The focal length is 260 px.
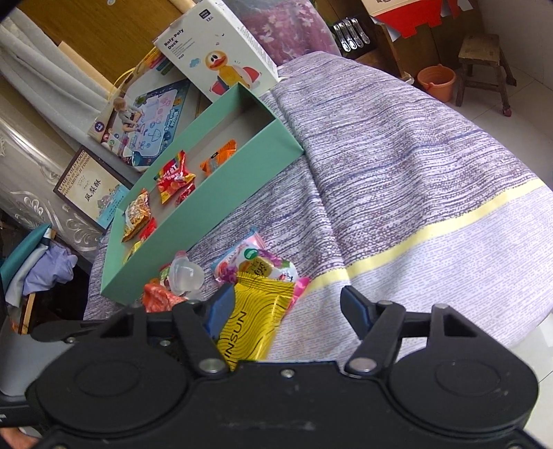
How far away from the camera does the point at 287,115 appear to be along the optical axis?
1.132 ft

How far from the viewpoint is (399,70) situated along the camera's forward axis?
66.6 cm

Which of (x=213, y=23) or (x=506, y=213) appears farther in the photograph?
(x=213, y=23)

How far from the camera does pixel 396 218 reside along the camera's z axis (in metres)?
0.196

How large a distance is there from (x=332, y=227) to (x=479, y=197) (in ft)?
0.438

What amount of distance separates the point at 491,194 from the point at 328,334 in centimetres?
17.7

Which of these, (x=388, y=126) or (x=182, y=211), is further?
(x=182, y=211)

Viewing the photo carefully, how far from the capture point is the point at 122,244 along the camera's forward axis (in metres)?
0.437

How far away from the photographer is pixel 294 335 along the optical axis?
186 millimetres

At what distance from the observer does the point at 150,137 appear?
1.800 feet

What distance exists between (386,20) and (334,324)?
0.864m

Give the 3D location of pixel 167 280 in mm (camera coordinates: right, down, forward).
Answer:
(-151, 67, 298)

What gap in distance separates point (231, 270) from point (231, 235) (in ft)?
0.237

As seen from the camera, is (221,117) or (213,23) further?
(221,117)

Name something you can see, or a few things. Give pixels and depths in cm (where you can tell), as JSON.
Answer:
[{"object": "play-mat box", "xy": [151, 114], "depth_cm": 50.7}, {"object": "clear jelly cup", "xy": [186, 276]}, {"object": "yellow packet", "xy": [252, 321]}, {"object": "wooden stool", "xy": [483, 58]}, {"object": "orange bucket", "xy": [437, 81]}, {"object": "green open box", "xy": [207, 214], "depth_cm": 30.4}]

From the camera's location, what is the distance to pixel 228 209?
31.0 centimetres

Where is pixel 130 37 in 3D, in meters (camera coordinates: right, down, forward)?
(-0.368, -0.450, 0.397)

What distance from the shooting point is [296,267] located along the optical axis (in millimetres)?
224
